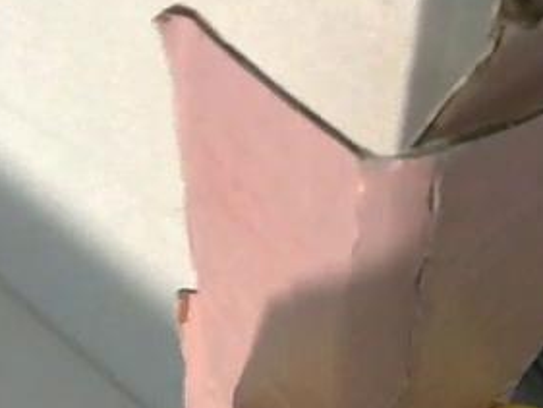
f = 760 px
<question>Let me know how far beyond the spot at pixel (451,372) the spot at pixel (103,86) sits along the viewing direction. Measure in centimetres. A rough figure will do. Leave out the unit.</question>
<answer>6</answer>
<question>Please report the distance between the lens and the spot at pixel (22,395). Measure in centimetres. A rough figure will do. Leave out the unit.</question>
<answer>20</answer>
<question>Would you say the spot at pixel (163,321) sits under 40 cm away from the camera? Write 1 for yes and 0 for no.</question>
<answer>1</answer>
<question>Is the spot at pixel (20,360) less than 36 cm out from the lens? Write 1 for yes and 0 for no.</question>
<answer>1</answer>
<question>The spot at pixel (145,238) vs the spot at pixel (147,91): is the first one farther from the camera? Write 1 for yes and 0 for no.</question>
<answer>1</answer>
